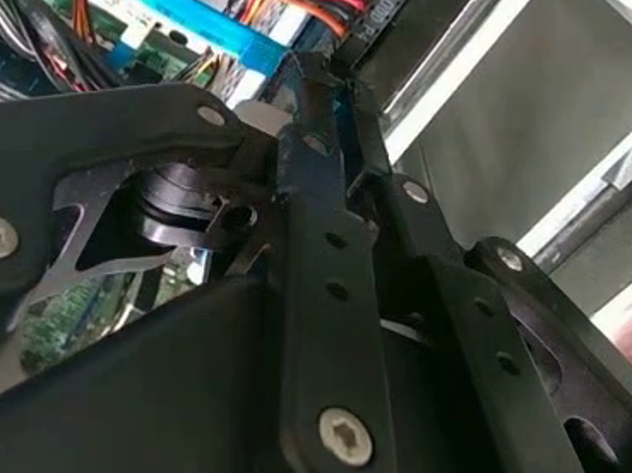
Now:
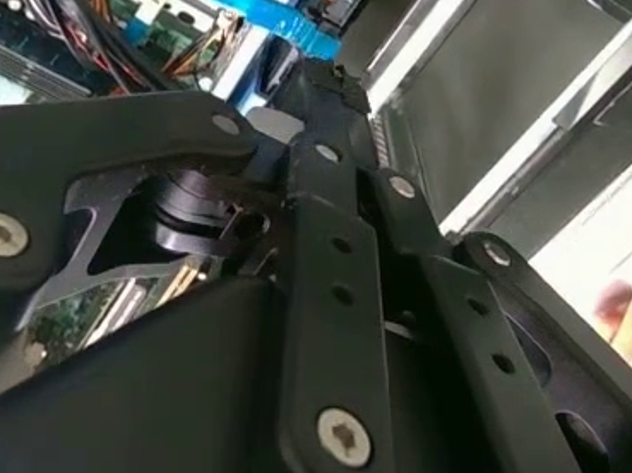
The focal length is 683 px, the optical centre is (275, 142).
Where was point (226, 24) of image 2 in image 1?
[220, 53]
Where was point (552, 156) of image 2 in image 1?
[601, 220]
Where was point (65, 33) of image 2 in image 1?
[43, 59]
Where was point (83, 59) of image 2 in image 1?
[62, 86]
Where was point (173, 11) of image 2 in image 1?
[164, 30]
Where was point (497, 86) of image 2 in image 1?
[523, 120]
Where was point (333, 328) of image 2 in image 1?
on the gripper
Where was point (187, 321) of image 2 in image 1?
on the gripper
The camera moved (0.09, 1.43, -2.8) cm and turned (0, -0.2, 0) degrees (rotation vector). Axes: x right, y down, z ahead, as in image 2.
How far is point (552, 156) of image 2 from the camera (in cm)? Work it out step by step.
In image 1: (601, 220)
Lens distortion: small
With the camera's turn undone = (601, 220) rotated by (0, 0.2, 0) degrees = (604, 220)
Shift in y = 220 - 156 = 64 px
Pixels from centre = 220 - 142 = 78 px
Depth = (focal length · move down - pixels from centre · move ahead) / shift = (683 · 1.43 - 78 · (-2.8)) / 64 = (976.69 - (-218.4)) / 64 = 1195.09 / 64 = 18.7 cm
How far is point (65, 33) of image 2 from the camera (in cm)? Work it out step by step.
In image 1: (43, 59)
Lens distortion: small
With the camera's turn undone = (43, 59) rotated by (0, 0.2, 0) degrees = (46, 59)
Shift in y = 59 - 33 = 26 px
Pixels from centre = 59 - 142 = -83 px
Depth = (focal length · move down - pixels from centre · move ahead) / shift = (683 · 1.43 - (-83) · (-2.8)) / 26 = (976.69 - 232.4) / 26 = 744.29 / 26 = 28.6 cm
